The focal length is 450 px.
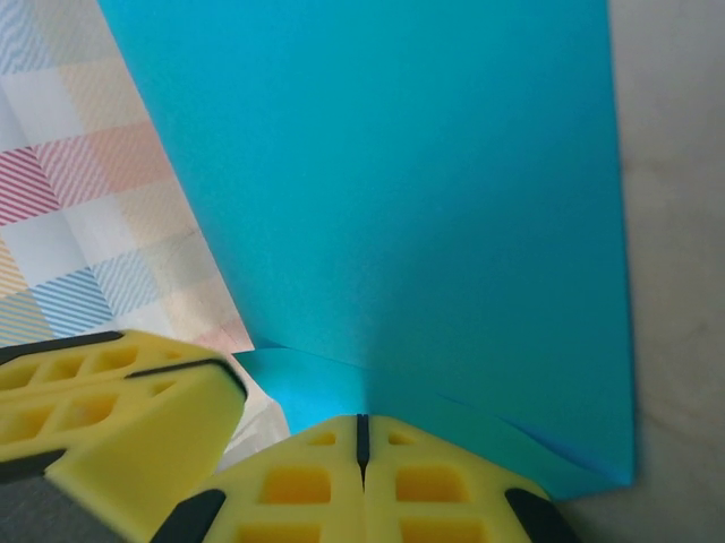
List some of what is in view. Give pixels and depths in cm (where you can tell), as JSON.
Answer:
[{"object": "sheet", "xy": [397, 192], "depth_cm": 6.1}, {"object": "multicoloured plaid wall panel", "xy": [68, 170]}]

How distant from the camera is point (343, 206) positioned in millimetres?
72

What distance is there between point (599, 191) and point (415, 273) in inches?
1.15

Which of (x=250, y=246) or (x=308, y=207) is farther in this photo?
(x=250, y=246)

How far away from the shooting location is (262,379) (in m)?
0.14

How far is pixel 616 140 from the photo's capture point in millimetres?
38

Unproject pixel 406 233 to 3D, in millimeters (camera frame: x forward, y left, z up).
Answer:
(63, -7, 6)

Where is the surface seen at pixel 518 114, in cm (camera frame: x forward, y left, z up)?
(4.3, -1.6, 1.5)

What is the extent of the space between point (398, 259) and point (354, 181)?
0.01 m

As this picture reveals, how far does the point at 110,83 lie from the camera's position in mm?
154

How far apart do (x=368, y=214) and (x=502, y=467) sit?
44mm

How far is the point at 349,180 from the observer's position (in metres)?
0.07

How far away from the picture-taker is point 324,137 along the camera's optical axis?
69mm

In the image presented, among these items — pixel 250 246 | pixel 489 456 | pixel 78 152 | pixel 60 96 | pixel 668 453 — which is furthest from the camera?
pixel 78 152

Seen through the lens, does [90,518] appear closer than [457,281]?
No

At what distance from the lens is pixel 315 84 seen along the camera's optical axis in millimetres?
65

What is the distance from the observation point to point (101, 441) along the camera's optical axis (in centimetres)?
8.6

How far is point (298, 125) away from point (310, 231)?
0.02 m
